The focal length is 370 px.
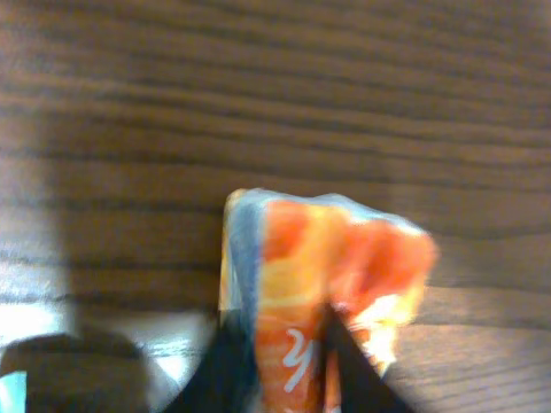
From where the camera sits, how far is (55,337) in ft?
0.307

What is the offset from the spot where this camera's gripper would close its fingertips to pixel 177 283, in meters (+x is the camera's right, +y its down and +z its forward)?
(-0.026, -0.013, 0.006)

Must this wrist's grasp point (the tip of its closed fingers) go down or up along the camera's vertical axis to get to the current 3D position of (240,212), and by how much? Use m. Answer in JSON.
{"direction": "up", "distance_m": 0.033}

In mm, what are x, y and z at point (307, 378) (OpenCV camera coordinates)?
(7, 38, 81)

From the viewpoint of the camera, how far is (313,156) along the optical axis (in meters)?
0.107

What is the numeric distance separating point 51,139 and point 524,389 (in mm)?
188

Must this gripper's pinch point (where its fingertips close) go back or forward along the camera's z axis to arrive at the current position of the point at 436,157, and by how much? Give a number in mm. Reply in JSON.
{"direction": "forward", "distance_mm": 25}

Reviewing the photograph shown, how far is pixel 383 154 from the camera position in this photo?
0.114 m

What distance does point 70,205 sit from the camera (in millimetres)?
90

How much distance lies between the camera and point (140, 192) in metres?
0.094

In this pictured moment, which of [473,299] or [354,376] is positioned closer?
[354,376]

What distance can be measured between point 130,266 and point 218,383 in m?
0.047

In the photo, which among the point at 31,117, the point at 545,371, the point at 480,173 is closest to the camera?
the point at 31,117

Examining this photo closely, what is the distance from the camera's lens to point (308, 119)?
0.105 meters

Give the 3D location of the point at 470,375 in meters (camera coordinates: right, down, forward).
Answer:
(0.073, 0.064, 0.139)

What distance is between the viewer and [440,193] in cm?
12.2

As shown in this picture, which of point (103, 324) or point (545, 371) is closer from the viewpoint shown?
point (103, 324)

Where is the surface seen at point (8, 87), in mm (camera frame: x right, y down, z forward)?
(-60, -27, 82)

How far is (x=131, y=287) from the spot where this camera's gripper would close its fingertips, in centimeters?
3.9

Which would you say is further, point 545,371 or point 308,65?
point 545,371

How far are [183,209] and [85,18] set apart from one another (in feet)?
0.164

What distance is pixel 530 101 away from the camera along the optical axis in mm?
128

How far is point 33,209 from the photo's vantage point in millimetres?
88

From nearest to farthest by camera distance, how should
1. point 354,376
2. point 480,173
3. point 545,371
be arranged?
point 354,376
point 480,173
point 545,371

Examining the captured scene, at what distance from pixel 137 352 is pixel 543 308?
15.0 centimetres

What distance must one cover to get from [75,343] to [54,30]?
3.01 inches

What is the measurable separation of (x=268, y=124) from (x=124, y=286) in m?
0.057
